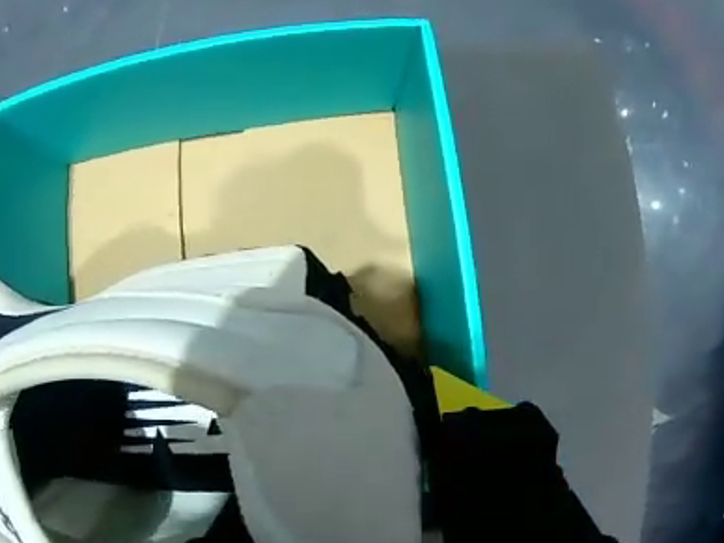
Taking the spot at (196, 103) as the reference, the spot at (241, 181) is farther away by 6cm.
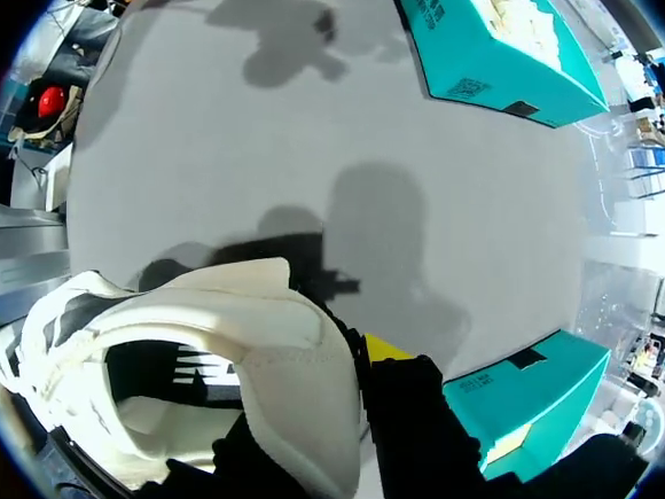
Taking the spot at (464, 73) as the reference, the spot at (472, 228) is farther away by 9cm.
